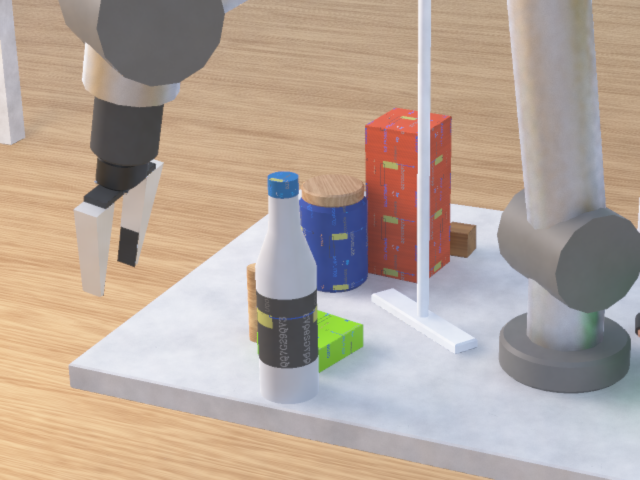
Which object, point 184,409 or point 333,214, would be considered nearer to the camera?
point 184,409

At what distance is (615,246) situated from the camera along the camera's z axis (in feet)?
4.87

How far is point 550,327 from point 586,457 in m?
0.17

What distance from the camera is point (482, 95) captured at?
461.2 centimetres

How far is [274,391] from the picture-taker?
1.51 m

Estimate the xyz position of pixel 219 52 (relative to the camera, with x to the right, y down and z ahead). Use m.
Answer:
(-0.339, -0.633, 5.125)

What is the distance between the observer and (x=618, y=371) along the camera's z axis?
1.53 m

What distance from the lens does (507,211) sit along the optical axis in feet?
5.08

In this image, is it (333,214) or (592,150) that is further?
(333,214)

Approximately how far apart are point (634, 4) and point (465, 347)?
425.3cm

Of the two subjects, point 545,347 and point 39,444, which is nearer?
point 545,347

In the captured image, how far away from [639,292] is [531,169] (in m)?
0.34

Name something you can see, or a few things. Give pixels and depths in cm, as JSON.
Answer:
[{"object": "block", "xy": [462, 239], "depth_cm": 184.1}, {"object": "box", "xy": [401, 193], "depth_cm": 174.9}]

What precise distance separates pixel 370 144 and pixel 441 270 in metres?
0.18

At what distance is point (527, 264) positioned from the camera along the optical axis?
59.75 inches

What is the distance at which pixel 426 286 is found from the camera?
1.66 meters

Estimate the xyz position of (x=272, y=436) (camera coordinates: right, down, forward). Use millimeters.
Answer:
(-85, 353, 2728)

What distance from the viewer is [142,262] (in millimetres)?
3475
